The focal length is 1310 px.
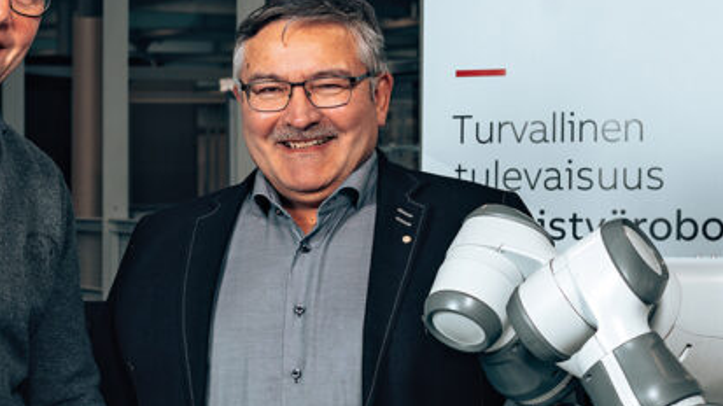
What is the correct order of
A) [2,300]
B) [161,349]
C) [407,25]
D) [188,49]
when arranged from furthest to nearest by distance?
1. [188,49]
2. [407,25]
3. [161,349]
4. [2,300]

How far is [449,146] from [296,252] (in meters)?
0.61

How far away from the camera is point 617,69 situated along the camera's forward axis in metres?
2.42

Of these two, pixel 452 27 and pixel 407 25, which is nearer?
pixel 452 27

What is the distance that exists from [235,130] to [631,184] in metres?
3.79

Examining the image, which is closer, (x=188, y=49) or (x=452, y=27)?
(x=452, y=27)

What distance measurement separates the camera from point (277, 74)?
189 cm

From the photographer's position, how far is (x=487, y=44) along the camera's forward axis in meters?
2.46

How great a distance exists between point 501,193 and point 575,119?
472mm

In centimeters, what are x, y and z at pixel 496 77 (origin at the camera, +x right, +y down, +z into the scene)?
(25, -23, 247)

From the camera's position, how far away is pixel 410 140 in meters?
10.00

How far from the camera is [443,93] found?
2488 millimetres

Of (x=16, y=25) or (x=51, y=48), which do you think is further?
(x=51, y=48)

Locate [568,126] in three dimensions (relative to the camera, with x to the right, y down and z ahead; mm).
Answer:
(374, -139, 2424)

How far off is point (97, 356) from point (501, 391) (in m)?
0.78

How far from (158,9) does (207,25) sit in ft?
6.65

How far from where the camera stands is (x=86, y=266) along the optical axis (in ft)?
22.7

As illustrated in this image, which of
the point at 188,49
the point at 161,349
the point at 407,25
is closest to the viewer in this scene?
the point at 161,349

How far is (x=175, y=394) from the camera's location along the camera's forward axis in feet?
6.17

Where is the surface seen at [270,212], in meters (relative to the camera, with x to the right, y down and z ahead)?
(-0.14, 0.01, 2.01)

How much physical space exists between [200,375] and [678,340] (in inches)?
28.0

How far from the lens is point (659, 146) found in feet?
7.83

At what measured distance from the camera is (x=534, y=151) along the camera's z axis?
95.7 inches
